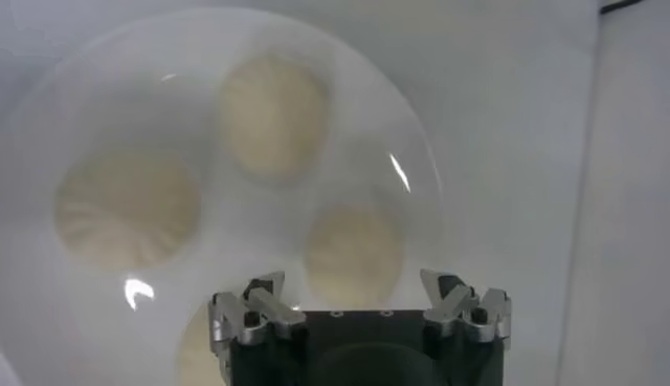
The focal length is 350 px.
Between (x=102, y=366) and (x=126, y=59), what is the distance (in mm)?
205

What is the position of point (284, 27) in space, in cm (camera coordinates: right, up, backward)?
(-3.8, 12.3, -24.7)

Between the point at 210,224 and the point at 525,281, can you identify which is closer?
the point at 210,224

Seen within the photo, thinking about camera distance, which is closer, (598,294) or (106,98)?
(106,98)

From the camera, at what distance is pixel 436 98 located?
30.9cm

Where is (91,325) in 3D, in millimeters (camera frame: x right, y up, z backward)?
(-165, -84, -229)

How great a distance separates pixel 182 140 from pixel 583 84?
400 mm

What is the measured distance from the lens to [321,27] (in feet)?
0.904

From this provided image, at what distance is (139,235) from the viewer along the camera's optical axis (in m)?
0.236

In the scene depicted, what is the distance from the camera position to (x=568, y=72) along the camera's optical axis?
1.174 ft

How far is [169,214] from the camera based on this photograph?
0.791 feet

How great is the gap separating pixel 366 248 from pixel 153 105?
0.191 m

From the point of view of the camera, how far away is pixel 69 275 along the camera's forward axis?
0.223 m

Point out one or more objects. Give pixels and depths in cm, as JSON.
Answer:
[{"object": "buns", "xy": [274, 114], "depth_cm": 25.9}]

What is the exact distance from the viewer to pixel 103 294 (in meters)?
0.230

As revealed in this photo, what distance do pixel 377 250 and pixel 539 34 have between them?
0.902 feet

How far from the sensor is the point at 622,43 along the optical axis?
1.164 ft

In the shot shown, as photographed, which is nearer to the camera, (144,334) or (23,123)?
(23,123)
